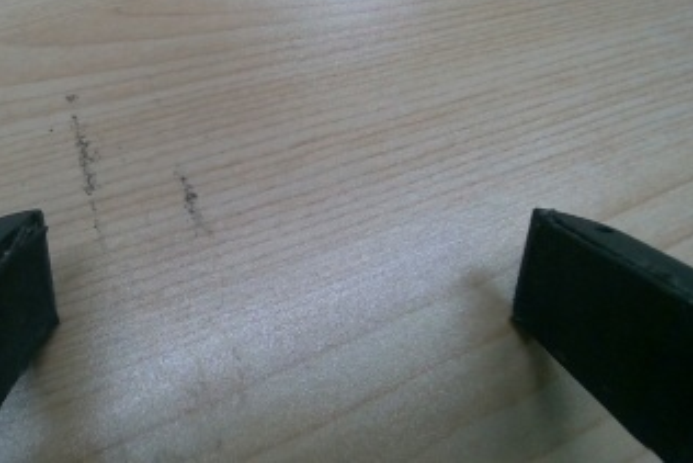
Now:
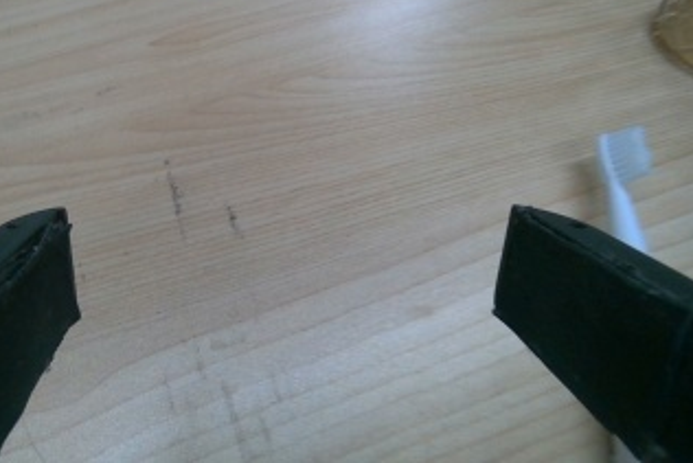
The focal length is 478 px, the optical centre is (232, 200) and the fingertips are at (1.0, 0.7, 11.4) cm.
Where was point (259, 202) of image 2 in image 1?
[237, 168]
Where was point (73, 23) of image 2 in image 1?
out of view
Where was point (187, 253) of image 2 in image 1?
[107, 266]
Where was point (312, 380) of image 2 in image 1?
out of view
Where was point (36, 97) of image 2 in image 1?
out of view
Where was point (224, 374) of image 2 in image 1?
out of view
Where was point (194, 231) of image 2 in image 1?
[118, 224]
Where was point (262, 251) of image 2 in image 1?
[247, 259]
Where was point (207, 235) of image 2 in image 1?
[143, 232]
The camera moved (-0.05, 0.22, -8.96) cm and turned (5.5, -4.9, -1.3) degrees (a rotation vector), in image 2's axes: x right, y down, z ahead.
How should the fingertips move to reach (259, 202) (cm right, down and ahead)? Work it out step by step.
In image 1: (237, 168)
Lens distortion: small
Corrected for the turn = (237, 168) rotated by (-5.5, 4.9, 1.3) degrees = (278, 215)
Shift in x = 278 - 259 = 19 px
Pixels from centre = 278 - 232 = 46 px
Depth = (focal length × move right - pixels from centre × move ahead) / shift = (478 × (-0.05) - 46 × (-8.96)) / 19 = (-23.9 - (-412.16)) / 19 = 388.26 / 19 = 20.4 cm
Right of the camera = (x - centre x) × depth / focal length = (259 - 232) × 20.4 / 478 = 1.2 cm
Down from the camera = (y - centre y) × depth / focal length = (202 - 200) × 20.4 / 478 = 0.1 cm
Offset = (right, down, depth) - fingertips = (1.2, 0.1, 20.4) - (1.0, 0.7, 11.4) = (0.2, -0.6, 9.0) cm
Between the fingers? no
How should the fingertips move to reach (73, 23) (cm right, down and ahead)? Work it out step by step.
In image 1: out of view, so can't triangulate
Estimated depth ≈ 27.4 cm
Right of the camera = (x - centre x) × depth / focal length = (73 - 232) × 27.4 / 478 = -9.1 cm
Down from the camera = (y - centre y) × depth / focal length = (23 - 200) × 27.4 / 478 = -10.1 cm
Offset = (right, down, depth) - fingertips = (-9.1, -10.1, 27.4) - (1.0, 0.7, 11.4) = (-10.1, -10.8, 16.0) cm
Between the fingers? no
